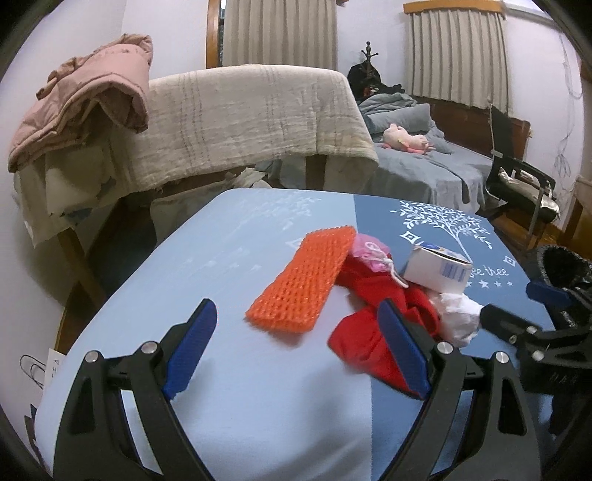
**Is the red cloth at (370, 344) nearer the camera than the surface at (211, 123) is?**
yes

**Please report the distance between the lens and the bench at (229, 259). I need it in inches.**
10.7 in

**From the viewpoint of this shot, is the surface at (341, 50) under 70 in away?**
no

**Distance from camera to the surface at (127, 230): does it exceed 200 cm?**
no

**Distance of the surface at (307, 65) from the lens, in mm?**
2138 mm

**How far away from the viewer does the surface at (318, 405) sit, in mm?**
129 mm

